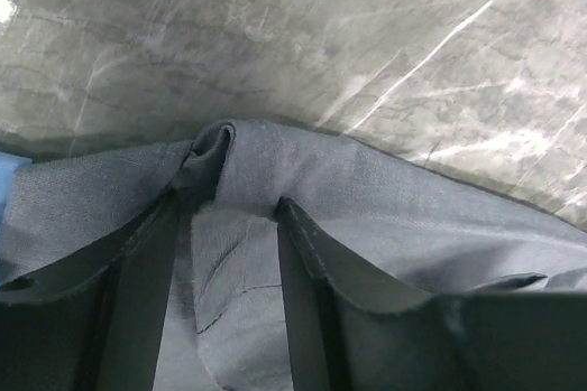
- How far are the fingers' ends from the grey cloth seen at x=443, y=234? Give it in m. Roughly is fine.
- Approximately 0.11 meters.
